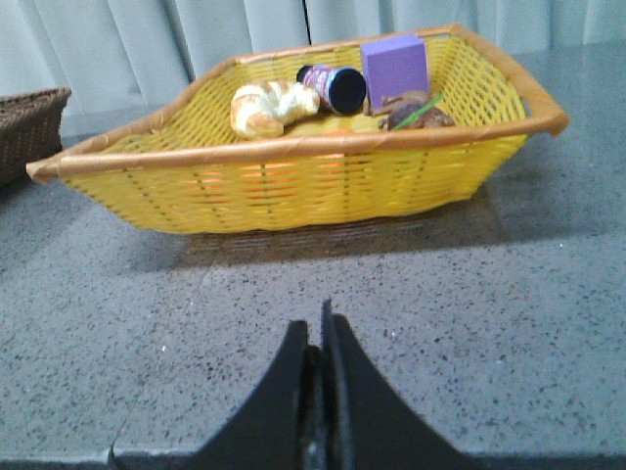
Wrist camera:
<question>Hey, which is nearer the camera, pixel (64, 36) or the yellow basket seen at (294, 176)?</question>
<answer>the yellow basket seen at (294, 176)</answer>
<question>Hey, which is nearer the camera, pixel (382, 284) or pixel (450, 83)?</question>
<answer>pixel (382, 284)</answer>
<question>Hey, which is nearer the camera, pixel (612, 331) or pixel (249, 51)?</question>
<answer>pixel (612, 331)</answer>
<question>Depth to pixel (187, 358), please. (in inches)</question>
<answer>9.3 inches</answer>
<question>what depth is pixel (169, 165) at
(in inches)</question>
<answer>10.2 inches</answer>
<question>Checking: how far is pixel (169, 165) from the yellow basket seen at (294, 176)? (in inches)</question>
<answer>2.7 inches</answer>
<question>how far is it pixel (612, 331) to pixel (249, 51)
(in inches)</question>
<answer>25.8 inches</answer>
